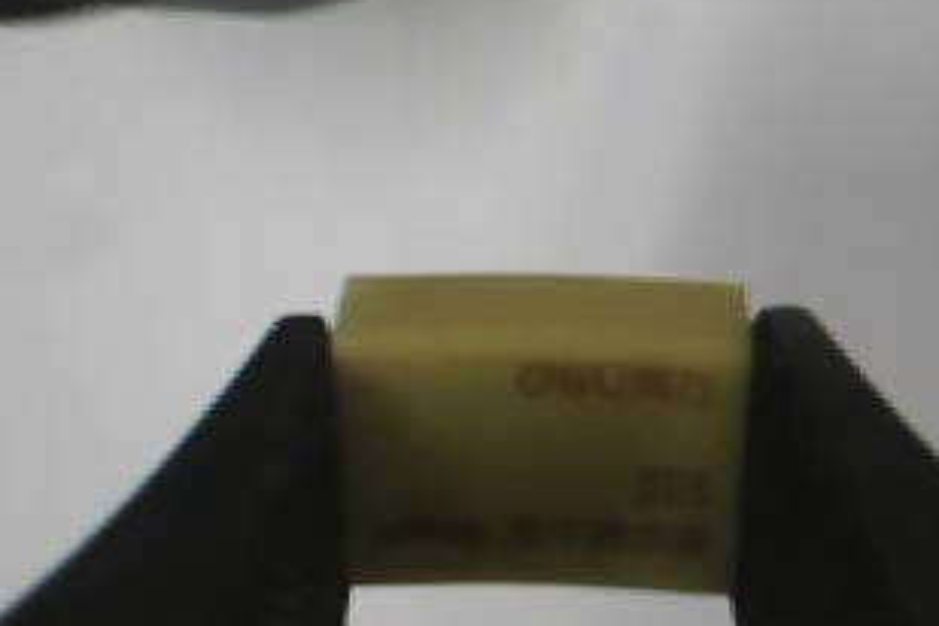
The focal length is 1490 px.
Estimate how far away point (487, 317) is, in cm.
10.8
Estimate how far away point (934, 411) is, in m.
0.243
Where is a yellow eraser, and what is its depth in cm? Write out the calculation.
Pixel: (539, 429)
Edge pixels: (342, 426), (740, 437)
Size in pixels = √((740 - 342)² + (437 - 426)²) = 398 px
Actual size ≈ 2.9 cm
Depth = focal length · actual size / size in pixels = 1490 · 2.9 / 398 = 10.9 cm
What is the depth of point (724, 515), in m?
0.112
